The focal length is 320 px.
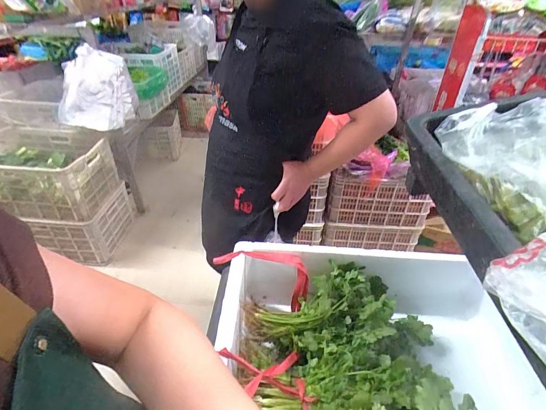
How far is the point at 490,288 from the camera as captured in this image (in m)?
0.250

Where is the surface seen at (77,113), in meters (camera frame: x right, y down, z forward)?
(-0.985, -0.460, 1.595)

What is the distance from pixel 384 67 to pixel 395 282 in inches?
62.61

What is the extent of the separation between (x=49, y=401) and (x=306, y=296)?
57.4 cm

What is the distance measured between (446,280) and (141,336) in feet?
2.241

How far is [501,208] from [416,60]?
2488 millimetres

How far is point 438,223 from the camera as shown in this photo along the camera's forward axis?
1.771m

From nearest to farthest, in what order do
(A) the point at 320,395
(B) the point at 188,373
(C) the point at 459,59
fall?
1. (B) the point at 188,373
2. (A) the point at 320,395
3. (C) the point at 459,59

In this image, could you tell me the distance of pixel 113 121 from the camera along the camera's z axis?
5.218 feet

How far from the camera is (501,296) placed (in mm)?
241

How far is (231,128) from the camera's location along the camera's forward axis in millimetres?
852

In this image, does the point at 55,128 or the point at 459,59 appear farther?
the point at 55,128

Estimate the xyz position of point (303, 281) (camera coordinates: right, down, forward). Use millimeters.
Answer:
(68, 171, 706)

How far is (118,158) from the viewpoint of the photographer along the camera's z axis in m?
1.853

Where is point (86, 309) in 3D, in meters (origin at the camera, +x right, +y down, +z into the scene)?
(-0.157, 0.088, 0.267)

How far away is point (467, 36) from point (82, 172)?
177.9 cm

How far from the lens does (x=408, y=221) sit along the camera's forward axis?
5.301 feet

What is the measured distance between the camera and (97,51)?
4.904ft

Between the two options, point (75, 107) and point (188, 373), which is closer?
point (188, 373)

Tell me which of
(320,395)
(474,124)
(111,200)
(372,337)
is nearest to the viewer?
(474,124)

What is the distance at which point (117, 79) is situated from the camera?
5.106 feet

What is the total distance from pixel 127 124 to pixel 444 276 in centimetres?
168.1

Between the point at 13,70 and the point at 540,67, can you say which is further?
the point at 13,70
